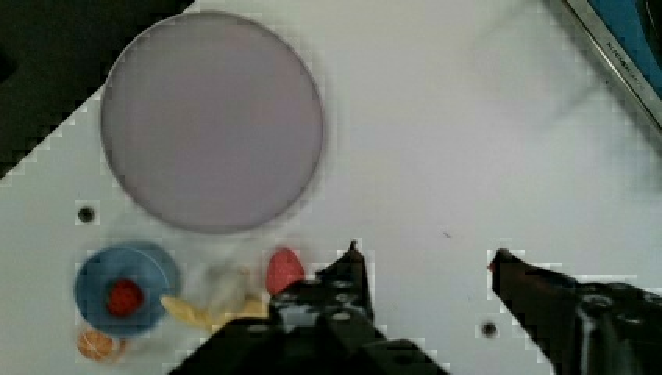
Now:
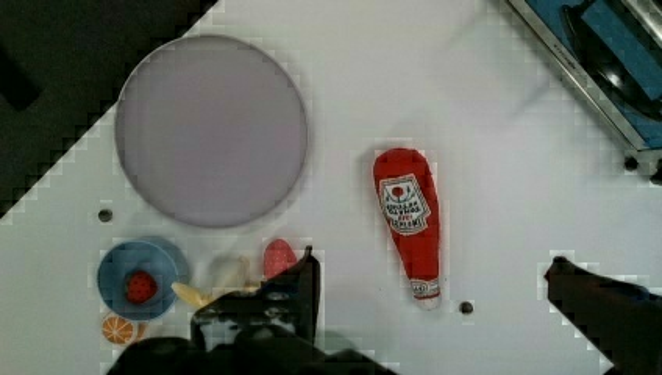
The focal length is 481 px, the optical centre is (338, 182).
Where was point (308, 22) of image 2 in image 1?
out of view
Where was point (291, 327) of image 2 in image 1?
on the gripper
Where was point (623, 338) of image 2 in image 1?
on the gripper
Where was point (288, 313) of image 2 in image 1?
on the gripper
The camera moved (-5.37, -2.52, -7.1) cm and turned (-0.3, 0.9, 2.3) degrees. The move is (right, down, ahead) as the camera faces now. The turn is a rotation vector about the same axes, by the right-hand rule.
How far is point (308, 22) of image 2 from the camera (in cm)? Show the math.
Match in image 1: out of view, so can't triangulate
Depth by eye ≈ 63.1 cm
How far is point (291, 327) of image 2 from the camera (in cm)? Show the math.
Match in image 1: it moves with the camera, so can't triangulate
Depth by eye ≈ 11.0 cm
